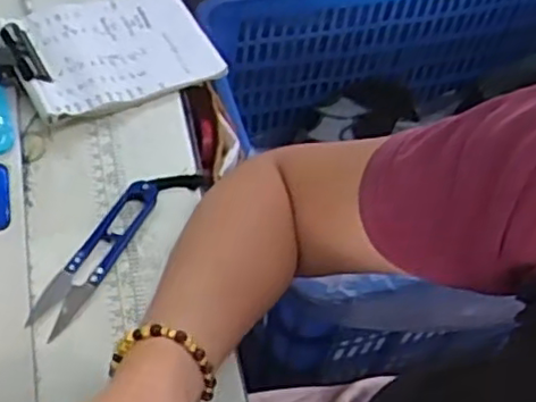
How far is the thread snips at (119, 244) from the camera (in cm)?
46.8
